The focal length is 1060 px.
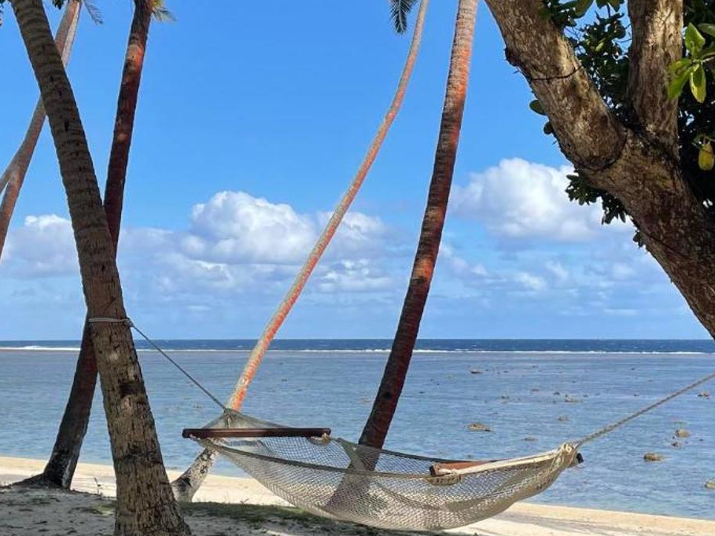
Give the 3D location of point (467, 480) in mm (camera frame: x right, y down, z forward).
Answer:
(387, 753, 3776)

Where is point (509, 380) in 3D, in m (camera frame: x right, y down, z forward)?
(6.77, 5.06, 47.84)

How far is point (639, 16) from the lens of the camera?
13.5 feet

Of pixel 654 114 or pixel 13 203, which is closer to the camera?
pixel 654 114

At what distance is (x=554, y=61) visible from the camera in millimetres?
3837

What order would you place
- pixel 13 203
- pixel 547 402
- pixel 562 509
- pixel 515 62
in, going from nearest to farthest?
1. pixel 515 62
2. pixel 13 203
3. pixel 562 509
4. pixel 547 402

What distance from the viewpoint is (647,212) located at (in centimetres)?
424

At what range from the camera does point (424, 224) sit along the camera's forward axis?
8.85 meters

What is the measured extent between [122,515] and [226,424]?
611mm

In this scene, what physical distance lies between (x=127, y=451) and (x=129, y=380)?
0.31m

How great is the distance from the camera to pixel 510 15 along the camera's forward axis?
380cm

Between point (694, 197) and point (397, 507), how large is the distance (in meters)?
1.71

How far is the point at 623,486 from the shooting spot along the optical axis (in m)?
16.2

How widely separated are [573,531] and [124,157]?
233 inches

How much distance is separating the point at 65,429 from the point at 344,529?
3079 millimetres

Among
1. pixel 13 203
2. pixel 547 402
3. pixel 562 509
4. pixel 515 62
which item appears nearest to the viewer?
pixel 515 62

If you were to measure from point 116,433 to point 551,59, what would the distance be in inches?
97.6

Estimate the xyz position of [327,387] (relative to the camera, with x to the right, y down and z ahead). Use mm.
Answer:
(-1264, 4990, 44139)

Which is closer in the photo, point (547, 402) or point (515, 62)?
point (515, 62)

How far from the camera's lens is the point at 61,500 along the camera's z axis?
6547 mm

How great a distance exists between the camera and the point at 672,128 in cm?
416

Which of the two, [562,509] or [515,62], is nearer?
[515,62]

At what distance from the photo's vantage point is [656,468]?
18164 mm
